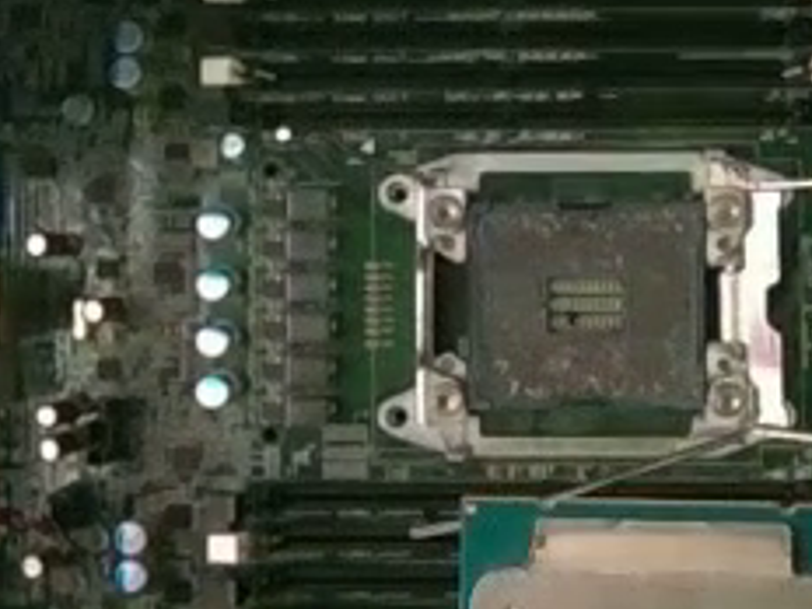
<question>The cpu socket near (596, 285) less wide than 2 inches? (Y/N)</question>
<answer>N.</answer>
